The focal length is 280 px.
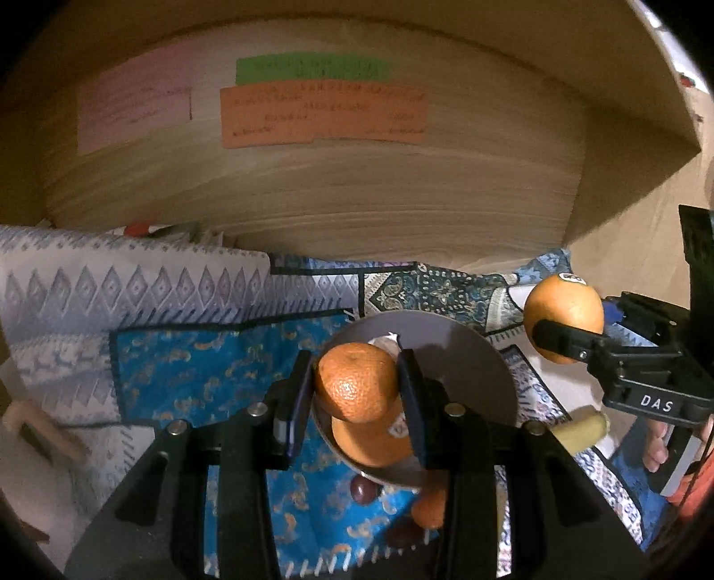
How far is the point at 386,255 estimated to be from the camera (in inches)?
12.88

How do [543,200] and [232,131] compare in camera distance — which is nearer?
[232,131]

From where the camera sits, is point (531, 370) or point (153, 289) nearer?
point (153, 289)

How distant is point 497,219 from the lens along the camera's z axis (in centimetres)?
33.5

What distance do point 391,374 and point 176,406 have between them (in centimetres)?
20.3

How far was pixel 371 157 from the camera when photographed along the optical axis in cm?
25.2

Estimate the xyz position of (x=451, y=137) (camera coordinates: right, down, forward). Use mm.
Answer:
(103, -164, 255)

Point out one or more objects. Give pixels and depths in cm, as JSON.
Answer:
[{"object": "plate", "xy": [464, 352], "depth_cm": 27.0}]

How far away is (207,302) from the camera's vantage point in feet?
0.565

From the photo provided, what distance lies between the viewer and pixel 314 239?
0.960 ft

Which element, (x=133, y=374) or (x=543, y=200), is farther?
(x=543, y=200)

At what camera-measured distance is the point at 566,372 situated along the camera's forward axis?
0.251m

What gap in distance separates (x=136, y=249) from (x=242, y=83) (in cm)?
17.0

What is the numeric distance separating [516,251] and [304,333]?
340 mm

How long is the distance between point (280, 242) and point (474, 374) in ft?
0.801

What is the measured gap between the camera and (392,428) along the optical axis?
0.499 ft

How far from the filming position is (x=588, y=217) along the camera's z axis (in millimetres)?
322

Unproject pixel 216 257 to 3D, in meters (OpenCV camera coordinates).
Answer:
(-0.100, -0.021, 0.176)
